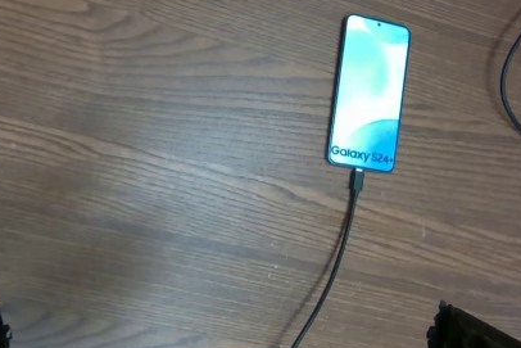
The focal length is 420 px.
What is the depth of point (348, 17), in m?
0.428
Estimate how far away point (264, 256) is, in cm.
41.5
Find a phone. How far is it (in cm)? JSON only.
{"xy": [365, 130], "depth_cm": 42.8}
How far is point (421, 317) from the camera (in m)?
0.448
